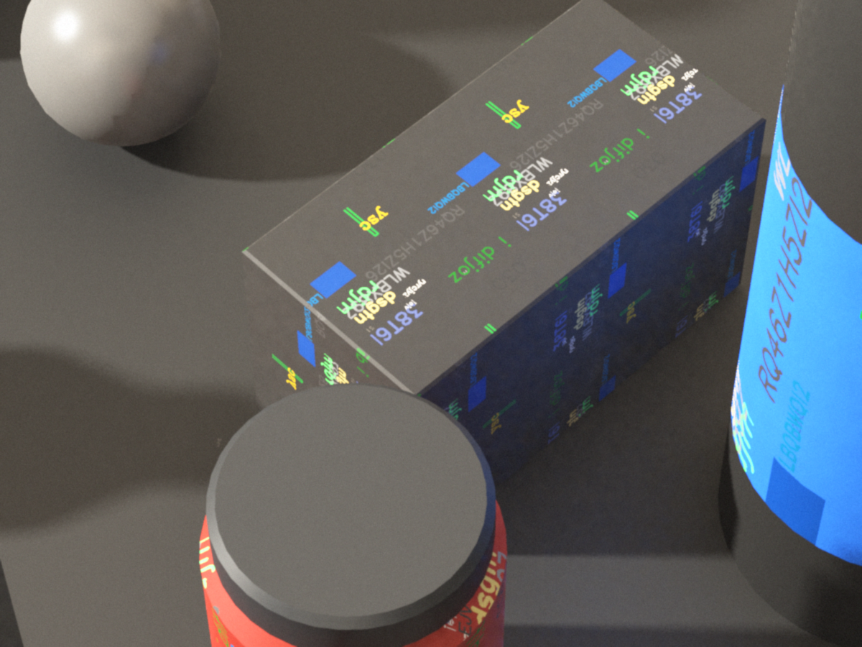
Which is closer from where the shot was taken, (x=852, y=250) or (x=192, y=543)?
(x=852, y=250)

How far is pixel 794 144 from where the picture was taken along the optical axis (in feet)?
1.79

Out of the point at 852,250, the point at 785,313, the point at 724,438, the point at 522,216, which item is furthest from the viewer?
the point at 724,438

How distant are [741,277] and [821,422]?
140 millimetres

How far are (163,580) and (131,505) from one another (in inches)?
0.98

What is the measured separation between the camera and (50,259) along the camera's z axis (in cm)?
73.1

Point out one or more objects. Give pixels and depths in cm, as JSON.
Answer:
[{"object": "box", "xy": [518, 239], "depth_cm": 64.4}]

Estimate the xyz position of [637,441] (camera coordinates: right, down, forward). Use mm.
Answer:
(55, 32, 695)

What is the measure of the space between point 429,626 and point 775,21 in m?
0.30

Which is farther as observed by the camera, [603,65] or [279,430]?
[603,65]

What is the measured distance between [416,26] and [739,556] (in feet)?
0.68

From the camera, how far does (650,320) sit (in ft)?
2.27

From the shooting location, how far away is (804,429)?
1.967 ft

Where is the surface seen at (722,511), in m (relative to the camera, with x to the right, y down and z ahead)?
(0.076, 0.049, 0.675)

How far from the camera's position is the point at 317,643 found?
0.54m

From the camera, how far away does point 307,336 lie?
64.4cm

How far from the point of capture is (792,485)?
0.62m

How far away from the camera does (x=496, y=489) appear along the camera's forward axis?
2.251 ft
